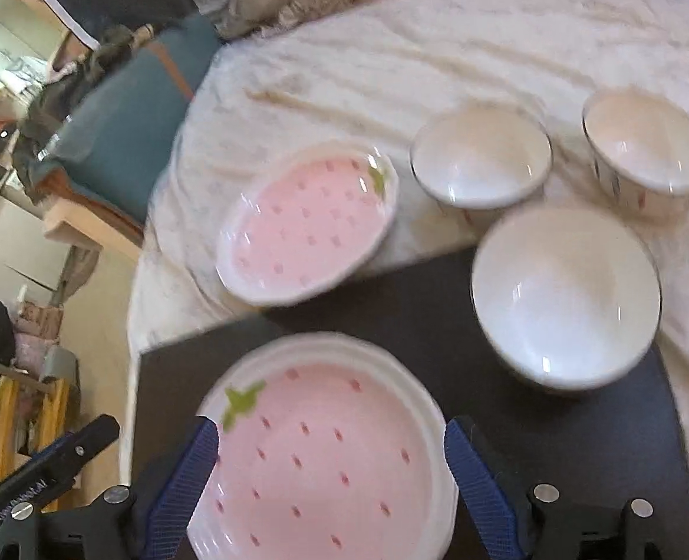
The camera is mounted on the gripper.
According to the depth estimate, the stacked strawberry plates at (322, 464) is 22.3 centimetres from the camera.
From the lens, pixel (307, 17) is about 79.6 centimetres away.
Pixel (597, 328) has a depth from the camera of 18.7 centimetres.
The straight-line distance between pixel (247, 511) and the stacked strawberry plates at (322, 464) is 7.0 centimetres.
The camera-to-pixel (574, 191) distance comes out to 25.0 centimetres.
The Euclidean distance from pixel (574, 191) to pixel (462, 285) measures 13.0 centimetres.
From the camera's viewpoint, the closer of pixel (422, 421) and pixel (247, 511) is pixel (422, 421).
